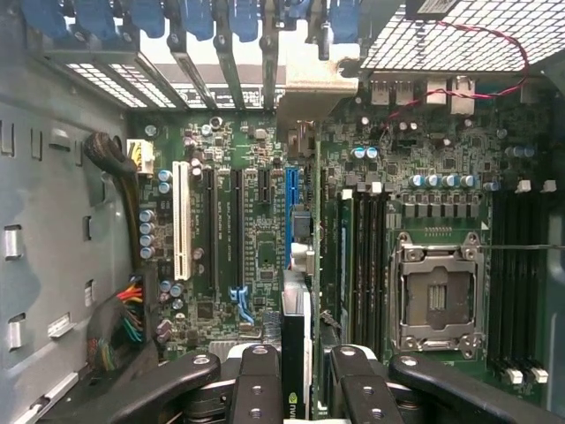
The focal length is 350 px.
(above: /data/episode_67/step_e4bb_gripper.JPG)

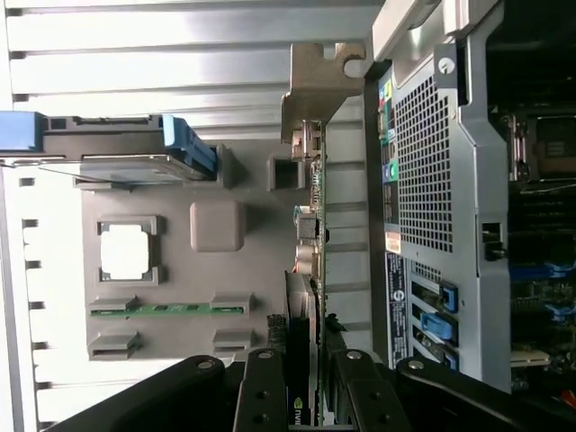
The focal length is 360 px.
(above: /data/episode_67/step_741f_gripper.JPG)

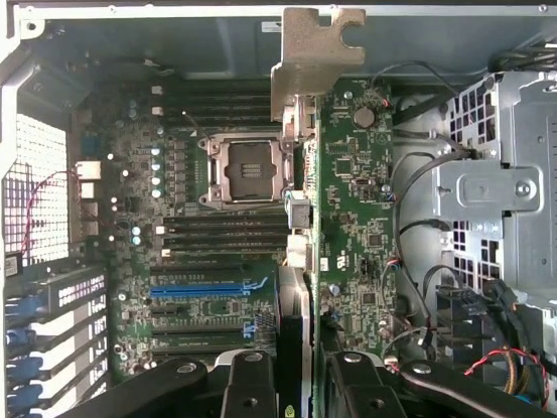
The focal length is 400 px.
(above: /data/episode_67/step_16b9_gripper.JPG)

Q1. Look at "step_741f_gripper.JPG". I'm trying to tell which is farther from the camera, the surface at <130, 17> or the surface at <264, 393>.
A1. surface at <130, 17>

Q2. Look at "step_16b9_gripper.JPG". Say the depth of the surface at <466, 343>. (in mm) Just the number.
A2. 324

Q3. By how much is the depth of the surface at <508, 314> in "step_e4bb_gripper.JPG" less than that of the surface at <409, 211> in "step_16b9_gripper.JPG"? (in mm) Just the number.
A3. 131

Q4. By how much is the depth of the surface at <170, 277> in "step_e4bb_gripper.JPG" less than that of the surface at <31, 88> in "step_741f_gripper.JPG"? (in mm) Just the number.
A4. 77

